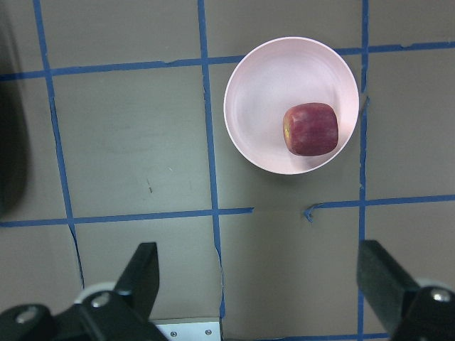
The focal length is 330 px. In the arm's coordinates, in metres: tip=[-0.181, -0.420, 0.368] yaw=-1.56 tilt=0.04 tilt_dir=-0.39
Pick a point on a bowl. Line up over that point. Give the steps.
Bowl: at (289, 71)
Going straight down, the gripper lands at: (242, 155)
Gap right in the image ≈ 0.072 m
Gap up in the image ≈ 0.125 m
Image right, in the arm's axes = (cos(yaw), sin(yaw)) = (cos(-1.56), sin(-1.56)) = (0.011, -1.000)
Image up, in the arm's axes = (-sin(yaw), cos(yaw)) = (1.000, 0.011)
Move = gap right × image right + gap up × image up = 0.072 × (0.011, -1.000) + 0.125 × (1.000, 0.011) = (0.126, -0.071) m
Goal = tip + move = (-0.181, -0.420) + (0.126, -0.071) = (-0.055, -0.491) m
Length of the move = √(0.126² + (-0.071)²) = 0.145 m
Already lined up (within 0.02 m)? 0.145 ≥ 0.02, so no
